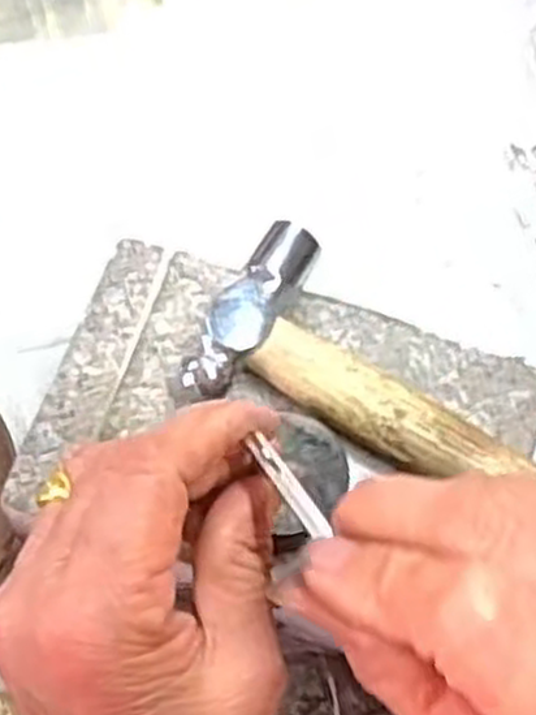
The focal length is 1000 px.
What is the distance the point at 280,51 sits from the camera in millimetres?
449

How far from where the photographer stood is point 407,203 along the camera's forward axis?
1.397 ft

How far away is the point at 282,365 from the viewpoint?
0.994ft

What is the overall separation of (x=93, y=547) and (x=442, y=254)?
24.4 centimetres

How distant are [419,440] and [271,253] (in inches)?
2.89

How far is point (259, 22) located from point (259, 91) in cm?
3.3

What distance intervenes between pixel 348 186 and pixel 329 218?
0.057 feet

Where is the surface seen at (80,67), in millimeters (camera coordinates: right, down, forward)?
(-81, -122, 442)

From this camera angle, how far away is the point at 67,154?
1.396ft

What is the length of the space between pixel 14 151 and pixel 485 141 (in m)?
0.193

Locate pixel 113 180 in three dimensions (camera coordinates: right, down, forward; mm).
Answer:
(-65, -72, 423)

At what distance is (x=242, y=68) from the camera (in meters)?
0.445

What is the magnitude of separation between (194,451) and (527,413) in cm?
13.4

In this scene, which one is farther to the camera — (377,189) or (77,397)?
(377,189)

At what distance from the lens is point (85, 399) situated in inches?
12.27

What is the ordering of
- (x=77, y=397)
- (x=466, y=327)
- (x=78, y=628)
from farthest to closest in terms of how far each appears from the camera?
(x=466, y=327), (x=77, y=397), (x=78, y=628)

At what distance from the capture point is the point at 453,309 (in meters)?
0.406

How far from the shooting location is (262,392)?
0.314m

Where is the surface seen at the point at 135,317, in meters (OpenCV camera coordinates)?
(-0.043, -0.012, 0.324)

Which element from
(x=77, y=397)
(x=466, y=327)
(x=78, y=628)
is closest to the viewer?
(x=78, y=628)

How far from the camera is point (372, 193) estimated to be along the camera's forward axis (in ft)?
1.401
